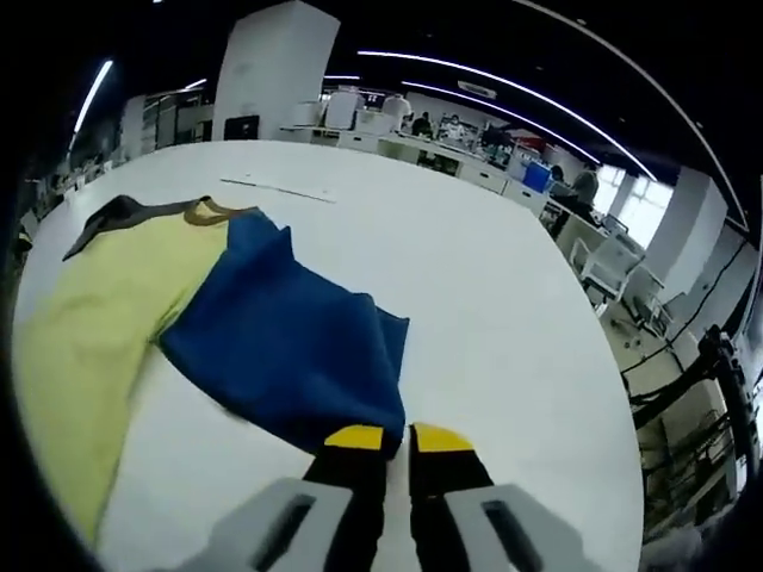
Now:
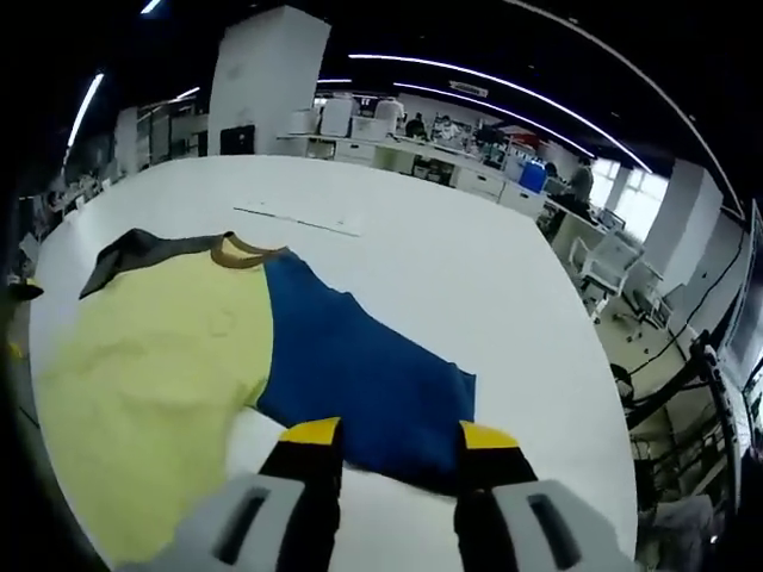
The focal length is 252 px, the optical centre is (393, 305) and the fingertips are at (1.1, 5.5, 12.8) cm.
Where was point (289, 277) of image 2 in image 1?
[250, 231]
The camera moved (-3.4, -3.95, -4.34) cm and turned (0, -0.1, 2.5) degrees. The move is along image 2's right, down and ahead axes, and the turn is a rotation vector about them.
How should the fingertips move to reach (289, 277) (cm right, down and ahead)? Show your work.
Match in image 1: (250, 231)
Lens distortion: too large to triangulate
Depth ≈ 27.9 cm
Right of the camera ≈ -12.4 cm
Down from the camera ≈ -3.3 cm
From the fingertips = (right, down, depth) - fingertips = (-12.4, -3.3, 27.9) - (1.1, 5.5, 12.8) = (-13.5, -8.8, 15.1) cm
Would closing now pinch that exact spot? no
